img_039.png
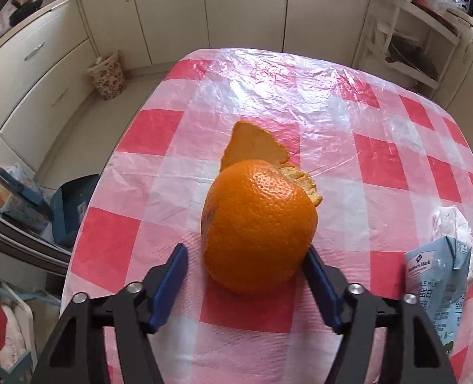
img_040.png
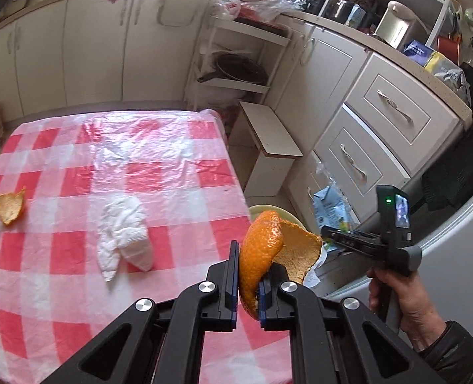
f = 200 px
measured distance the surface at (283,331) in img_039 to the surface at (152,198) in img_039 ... 5 inches
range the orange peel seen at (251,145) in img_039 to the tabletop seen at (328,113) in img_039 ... 4 inches
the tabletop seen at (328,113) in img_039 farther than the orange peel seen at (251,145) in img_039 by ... 2 inches
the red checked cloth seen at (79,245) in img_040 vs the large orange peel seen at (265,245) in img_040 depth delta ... 4 inches
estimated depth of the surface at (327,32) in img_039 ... 26 inches
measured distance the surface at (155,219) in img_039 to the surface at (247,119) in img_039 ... 5 inches
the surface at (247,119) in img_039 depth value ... 7 inches
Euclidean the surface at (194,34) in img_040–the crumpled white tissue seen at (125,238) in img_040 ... 40 inches
